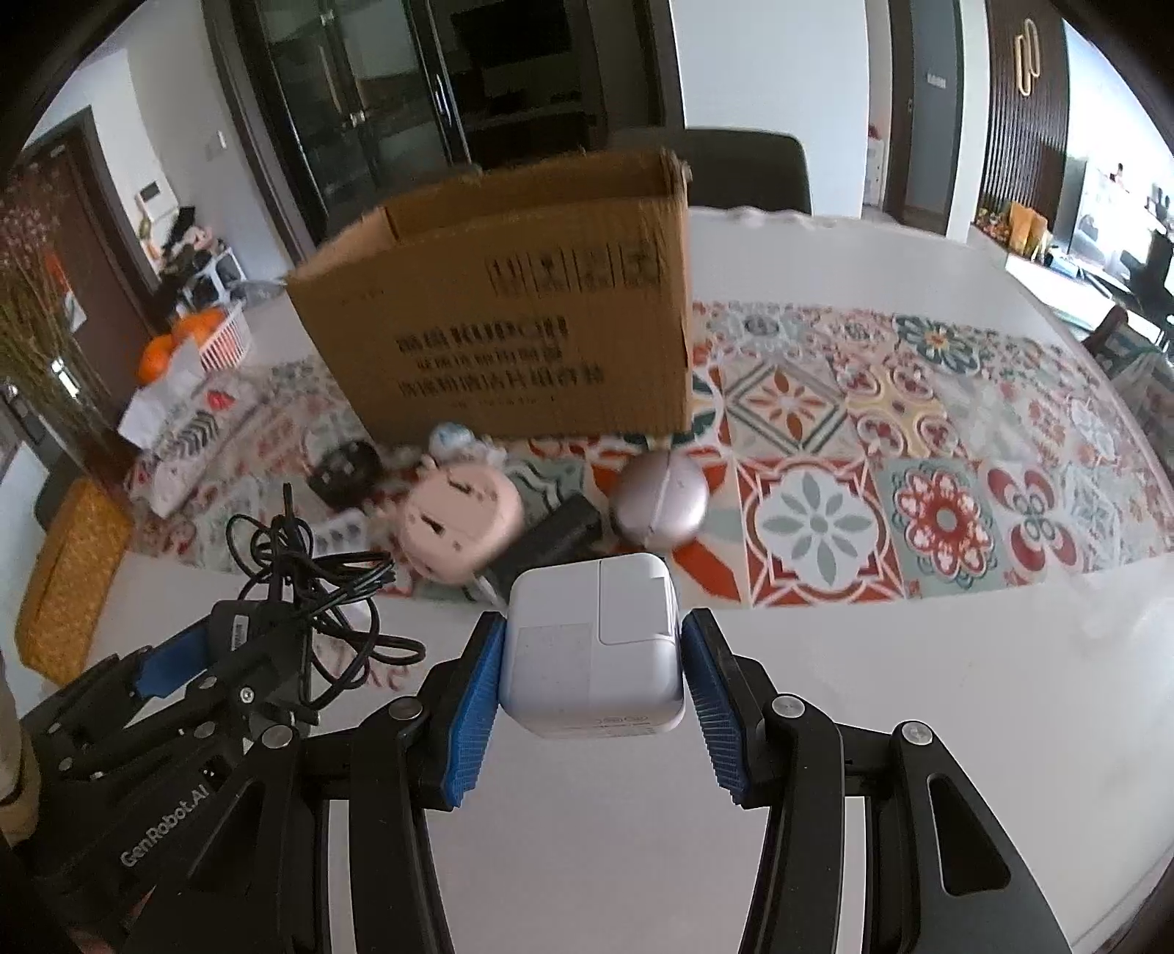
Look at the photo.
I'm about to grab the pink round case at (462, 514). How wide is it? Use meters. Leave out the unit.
0.069
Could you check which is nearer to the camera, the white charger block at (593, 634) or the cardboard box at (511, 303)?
white charger block
